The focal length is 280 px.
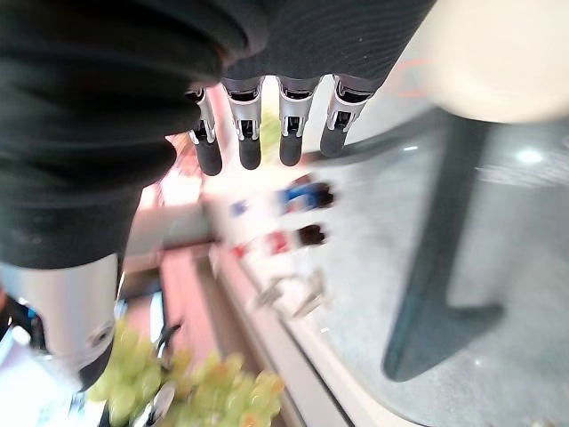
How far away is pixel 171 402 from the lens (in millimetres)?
216

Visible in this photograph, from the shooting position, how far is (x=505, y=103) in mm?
301

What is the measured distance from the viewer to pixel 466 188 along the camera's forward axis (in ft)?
1.262

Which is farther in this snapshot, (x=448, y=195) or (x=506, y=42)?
(x=448, y=195)

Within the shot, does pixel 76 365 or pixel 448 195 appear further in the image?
pixel 448 195

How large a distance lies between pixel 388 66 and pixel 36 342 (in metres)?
0.138

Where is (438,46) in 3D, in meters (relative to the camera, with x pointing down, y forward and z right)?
(-0.224, 0.351, 0.207)

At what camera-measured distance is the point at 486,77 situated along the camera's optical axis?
31.5cm

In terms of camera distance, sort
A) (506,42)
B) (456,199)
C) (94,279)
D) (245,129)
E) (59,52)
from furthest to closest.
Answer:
(456,199)
(506,42)
(245,129)
(94,279)
(59,52)

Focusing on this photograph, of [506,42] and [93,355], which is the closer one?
[93,355]

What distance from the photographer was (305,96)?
13.5cm

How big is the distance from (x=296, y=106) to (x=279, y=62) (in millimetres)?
67

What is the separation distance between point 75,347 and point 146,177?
78mm

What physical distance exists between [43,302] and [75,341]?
0.072 feet

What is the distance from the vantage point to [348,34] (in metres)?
0.062

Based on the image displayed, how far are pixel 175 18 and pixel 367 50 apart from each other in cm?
4.6

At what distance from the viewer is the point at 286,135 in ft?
0.514

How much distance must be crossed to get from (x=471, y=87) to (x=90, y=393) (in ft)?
1.572

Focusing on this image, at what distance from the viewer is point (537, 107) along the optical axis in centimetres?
27.8

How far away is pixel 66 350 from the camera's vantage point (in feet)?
0.314

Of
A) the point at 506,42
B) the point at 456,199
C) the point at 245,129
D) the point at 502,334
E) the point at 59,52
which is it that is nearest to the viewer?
the point at 59,52

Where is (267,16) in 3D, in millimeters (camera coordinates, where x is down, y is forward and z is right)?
(-45, 60, -1)

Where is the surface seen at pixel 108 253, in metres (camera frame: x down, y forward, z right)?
(0.005, 0.061, -0.035)
